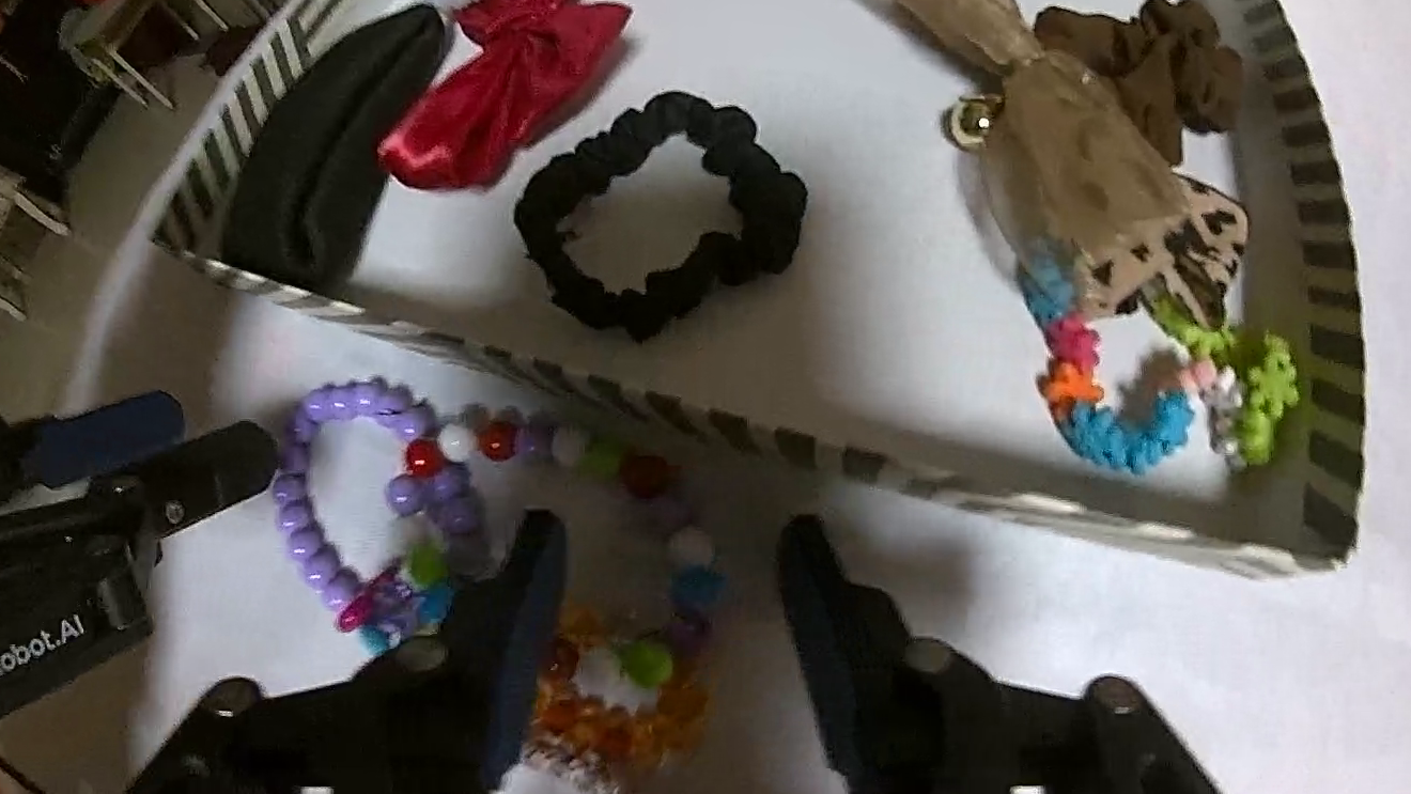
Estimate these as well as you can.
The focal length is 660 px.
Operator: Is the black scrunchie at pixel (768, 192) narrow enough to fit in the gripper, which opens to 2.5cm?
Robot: No
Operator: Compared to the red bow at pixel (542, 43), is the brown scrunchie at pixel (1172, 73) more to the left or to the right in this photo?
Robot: right
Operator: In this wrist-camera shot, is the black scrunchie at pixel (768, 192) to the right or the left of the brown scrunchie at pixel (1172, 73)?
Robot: left
